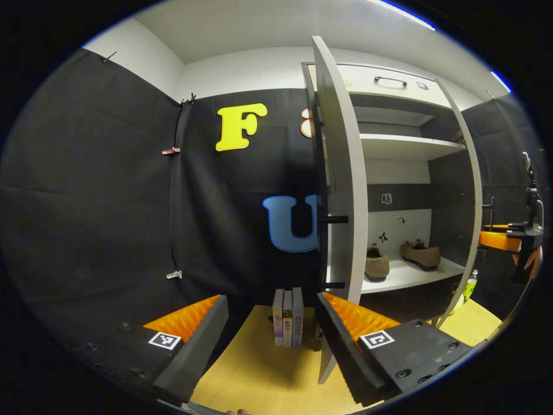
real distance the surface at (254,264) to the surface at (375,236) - 0.610 m
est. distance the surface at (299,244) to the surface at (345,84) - 0.824 m
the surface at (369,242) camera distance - 0.686 m
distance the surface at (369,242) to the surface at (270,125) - 0.814 m
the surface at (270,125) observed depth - 0.916 m
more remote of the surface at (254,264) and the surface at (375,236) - The surface at (254,264)
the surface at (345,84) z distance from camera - 0.428 m
